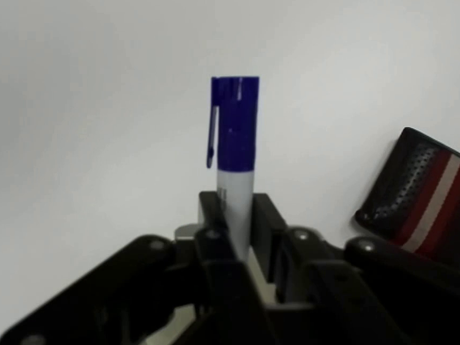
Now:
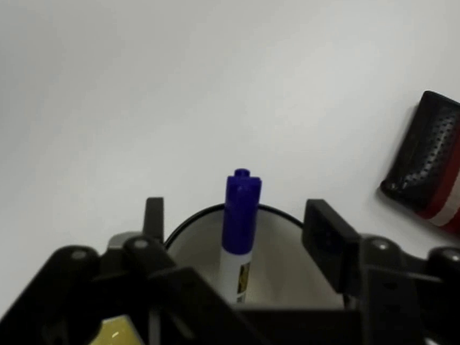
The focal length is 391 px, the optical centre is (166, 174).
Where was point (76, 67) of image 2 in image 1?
[83, 92]
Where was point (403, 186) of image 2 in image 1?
[375, 217]
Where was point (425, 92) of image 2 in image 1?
[405, 128]
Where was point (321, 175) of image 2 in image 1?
[301, 202]
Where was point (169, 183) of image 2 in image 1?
[160, 203]
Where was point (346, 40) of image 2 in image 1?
[335, 75]
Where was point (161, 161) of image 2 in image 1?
[154, 183]
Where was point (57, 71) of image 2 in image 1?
[65, 95]
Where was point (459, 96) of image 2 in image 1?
[438, 132]
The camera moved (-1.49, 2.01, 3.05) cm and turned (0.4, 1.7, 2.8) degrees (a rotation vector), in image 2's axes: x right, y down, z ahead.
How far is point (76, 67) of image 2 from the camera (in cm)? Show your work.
Match in image 1: (83, 92)
Lens distortion: small
With the camera's turn undone = (83, 92) rotated by (-0.4, -1.7, -2.8) degrees = (67, 99)
Parallax in y = 99 − 67 = 32 px
Pixels from centre = 99 − 174 = -75 px
Depth = (focal length × move down − pixels from centre × move ahead) ÷ parallax = (391 × 2.01 − (-75) × 3.05) ÷ 32 = (785.91 − (-228.75)) ÷ 32 = 1014.66 ÷ 32 = 31.7 cm
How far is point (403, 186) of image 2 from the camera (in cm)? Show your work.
Match in image 1: (375, 217)
Lens distortion: small
With the camera's turn undone = (375, 217) rotated by (-0.4, -1.7, -2.8) degrees = (362, 209)
Parallax in x = 362 − 403 = -41 px
Pixels from centre = 362 − 166 = 196 px
Depth = (focal length × move right − pixels from centre × move ahead) ÷ parallax = (391 × (-1.49) − 196 × 3.05) ÷ (-41) = (-582.59 − 597.8) ÷ (-41) = -1180.39 ÷ (-41) = 28.8 cm
